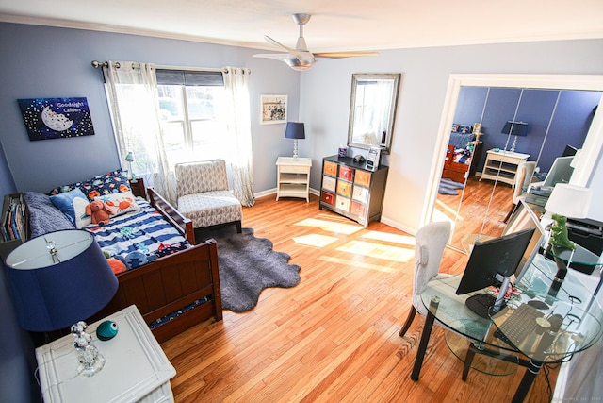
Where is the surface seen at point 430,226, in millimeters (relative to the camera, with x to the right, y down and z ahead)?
(1030, 196, 2279)

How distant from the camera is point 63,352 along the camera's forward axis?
146 cm

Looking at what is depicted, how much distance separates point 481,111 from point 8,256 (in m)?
3.98

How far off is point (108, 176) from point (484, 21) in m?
3.93

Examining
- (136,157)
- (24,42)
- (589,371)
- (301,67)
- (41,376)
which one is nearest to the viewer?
(41,376)

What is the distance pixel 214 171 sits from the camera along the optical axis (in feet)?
13.5

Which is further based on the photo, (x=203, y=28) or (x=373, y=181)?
(x=373, y=181)

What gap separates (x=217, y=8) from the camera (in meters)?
1.99

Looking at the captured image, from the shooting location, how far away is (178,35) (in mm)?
3551

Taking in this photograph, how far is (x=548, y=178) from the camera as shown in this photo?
2.87 meters

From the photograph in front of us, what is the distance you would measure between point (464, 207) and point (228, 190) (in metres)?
3.24

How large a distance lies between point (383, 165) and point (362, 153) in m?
0.45

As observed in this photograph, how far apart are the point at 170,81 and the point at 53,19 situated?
1.19 meters

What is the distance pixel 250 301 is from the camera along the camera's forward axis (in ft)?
9.16

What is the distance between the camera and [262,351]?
231 centimetres

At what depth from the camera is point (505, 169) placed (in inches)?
124

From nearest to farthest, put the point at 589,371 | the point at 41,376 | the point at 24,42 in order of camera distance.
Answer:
the point at 41,376, the point at 589,371, the point at 24,42

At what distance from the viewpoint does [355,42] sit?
365 cm

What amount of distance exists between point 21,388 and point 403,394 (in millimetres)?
2182

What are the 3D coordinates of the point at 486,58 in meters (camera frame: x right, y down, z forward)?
(1.94, -1.50, 2.98)

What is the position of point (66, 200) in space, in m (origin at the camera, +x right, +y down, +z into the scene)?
(-2.36, -0.01, 2.86)

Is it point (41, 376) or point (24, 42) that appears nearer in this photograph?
point (41, 376)

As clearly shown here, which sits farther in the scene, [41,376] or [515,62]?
[515,62]
